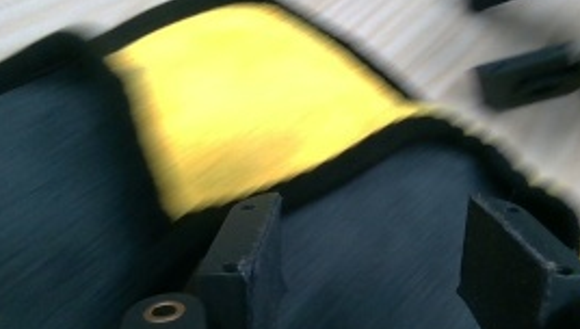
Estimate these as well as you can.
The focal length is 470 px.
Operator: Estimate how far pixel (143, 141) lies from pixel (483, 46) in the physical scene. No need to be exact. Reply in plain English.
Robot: I'd say 19 cm.
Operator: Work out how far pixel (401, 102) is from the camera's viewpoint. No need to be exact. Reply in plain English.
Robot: It's 20 cm away.
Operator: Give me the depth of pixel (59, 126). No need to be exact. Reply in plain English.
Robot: The depth is 16 cm.
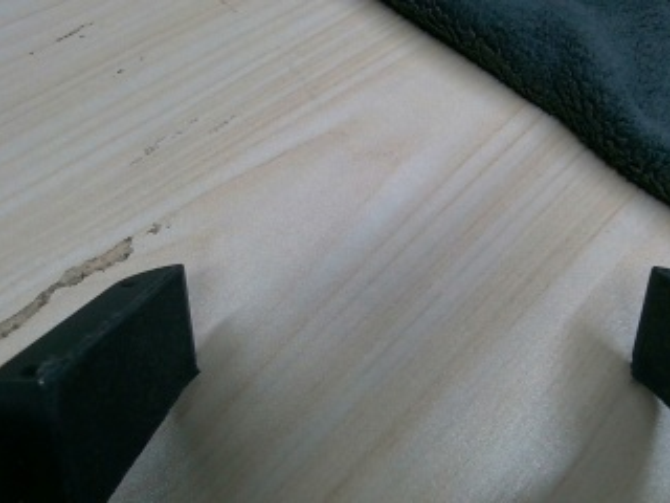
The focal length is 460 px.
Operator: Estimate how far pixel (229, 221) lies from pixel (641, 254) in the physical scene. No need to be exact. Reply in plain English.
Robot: I'd say 10 cm.
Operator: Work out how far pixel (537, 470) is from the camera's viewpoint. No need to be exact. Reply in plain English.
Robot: It's 8 cm away.
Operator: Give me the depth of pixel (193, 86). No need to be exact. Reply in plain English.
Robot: The depth is 14 cm.
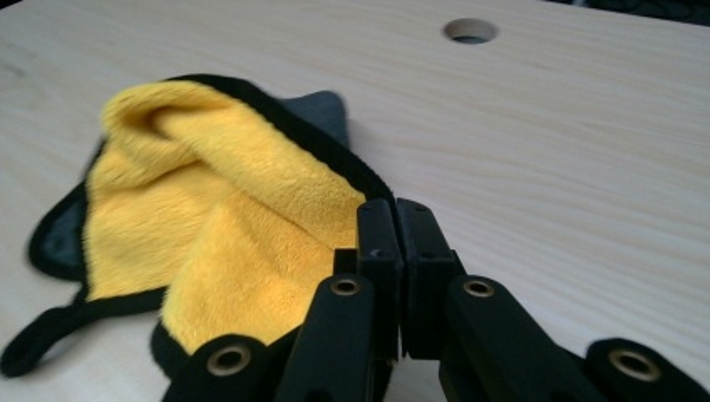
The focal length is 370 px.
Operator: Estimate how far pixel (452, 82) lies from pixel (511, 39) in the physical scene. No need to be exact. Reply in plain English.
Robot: I'd say 9 cm.
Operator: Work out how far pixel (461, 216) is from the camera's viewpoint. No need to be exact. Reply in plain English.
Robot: It's 21 cm away.
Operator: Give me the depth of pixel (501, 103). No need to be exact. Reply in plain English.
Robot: The depth is 27 cm.
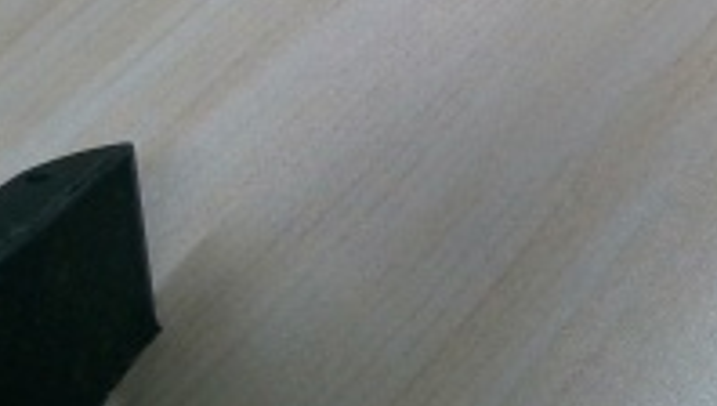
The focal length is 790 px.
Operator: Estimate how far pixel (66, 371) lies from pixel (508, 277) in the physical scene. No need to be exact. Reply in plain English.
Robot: I'd say 5 cm.
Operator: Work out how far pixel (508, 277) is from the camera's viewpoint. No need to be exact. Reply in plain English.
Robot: It's 10 cm away.
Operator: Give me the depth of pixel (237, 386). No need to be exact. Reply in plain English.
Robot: The depth is 10 cm.
